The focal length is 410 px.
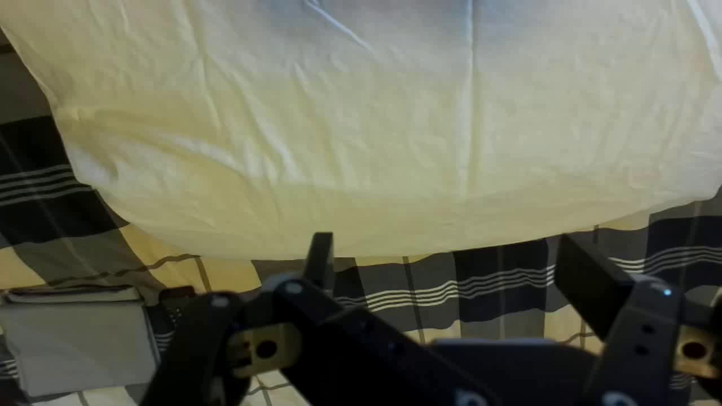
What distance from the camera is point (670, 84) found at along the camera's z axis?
33.7cm

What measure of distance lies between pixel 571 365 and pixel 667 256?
76.2 centimetres

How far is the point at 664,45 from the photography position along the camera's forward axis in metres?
0.32

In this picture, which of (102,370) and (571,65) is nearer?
(571,65)

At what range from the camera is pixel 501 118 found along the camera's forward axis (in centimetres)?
33.6

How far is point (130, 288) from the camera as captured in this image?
63.2cm

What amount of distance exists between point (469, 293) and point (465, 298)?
0.01m

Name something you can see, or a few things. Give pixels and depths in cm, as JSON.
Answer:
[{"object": "white pillow", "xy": [394, 141], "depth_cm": 34.5}]

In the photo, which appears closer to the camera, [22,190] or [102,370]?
[22,190]

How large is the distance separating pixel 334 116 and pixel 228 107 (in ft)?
0.27

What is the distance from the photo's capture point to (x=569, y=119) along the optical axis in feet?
1.11

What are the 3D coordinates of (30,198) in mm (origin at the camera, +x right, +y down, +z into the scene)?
(-433, -8, 539)

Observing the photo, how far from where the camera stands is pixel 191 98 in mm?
308

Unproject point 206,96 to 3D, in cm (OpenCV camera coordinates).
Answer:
(-11.7, -8.1, 30.9)

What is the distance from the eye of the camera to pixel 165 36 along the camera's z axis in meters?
0.29

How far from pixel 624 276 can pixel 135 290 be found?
0.68m

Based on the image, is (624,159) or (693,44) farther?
(624,159)

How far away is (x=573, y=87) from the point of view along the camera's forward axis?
1.062 feet
